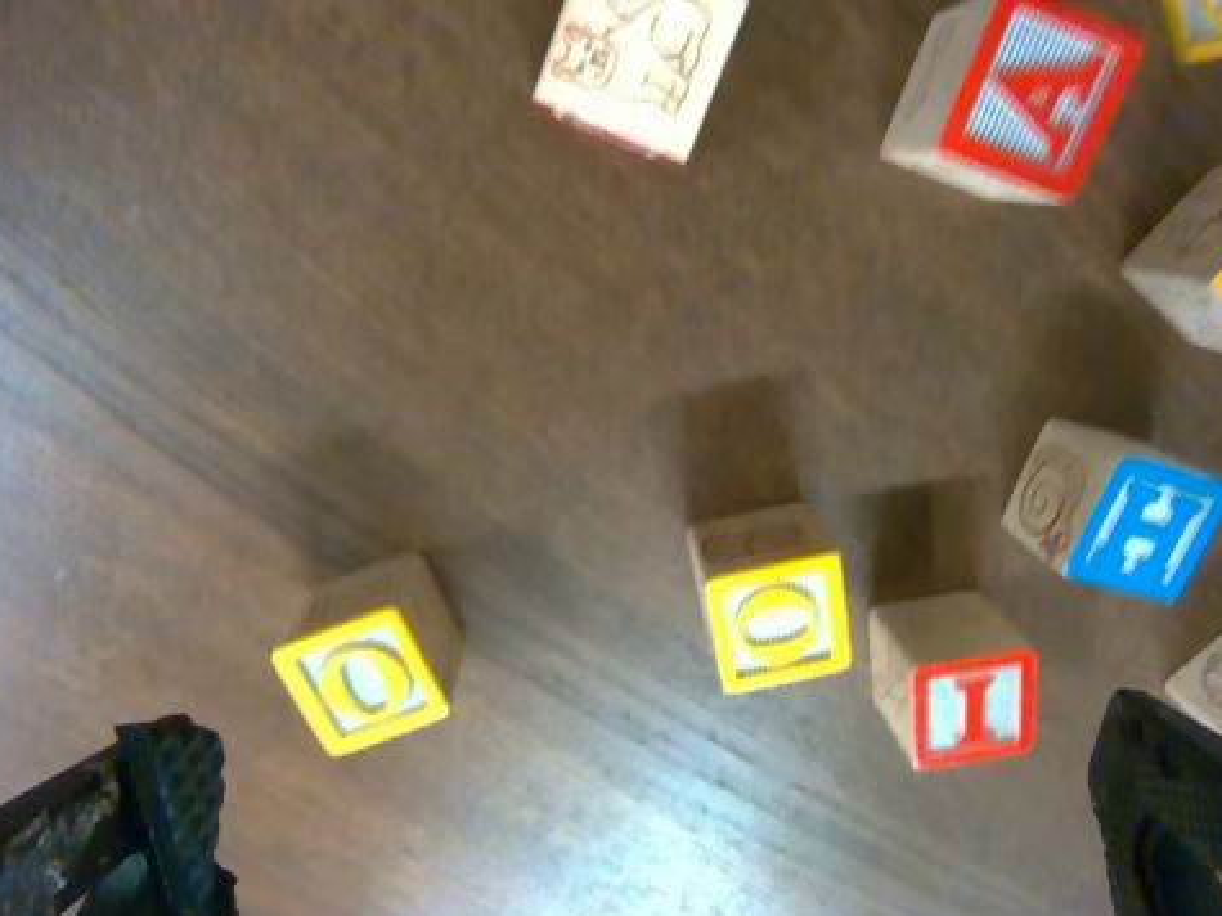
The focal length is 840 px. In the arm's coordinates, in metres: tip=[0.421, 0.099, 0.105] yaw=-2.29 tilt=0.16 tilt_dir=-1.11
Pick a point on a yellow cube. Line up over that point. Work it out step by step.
Yellow cube: at (765, 551)
Going straight down, the gripper lands at: (596, 460)
Offset right in the image ≈ 0.038 m
Offset up in the image ≈ -0.015 m
Image right, in the arm's axes = (cos(yaw), sin(yaw)) = (cos(-2.29), sin(-2.29)) = (-0.659, -0.752)
Image up, in the arm's axes = (-sin(yaw), cos(yaw)) = (0.752, -0.659)
Move = offset right × image right + offset up × image up = 0.038 × (-0.659, -0.752) + (-0.015) × (0.752, -0.659) = (-0.036, -0.019) m
Goal = tip + move = (0.421, 0.099) + (-0.036, -0.019) = (0.385, 0.080) m
Length of the move = √((-0.036)² + (-0.019)²) = 0.041 m
Lined up to begin with (within 0.02 m)? 0.041 ≥ 0.02, so no
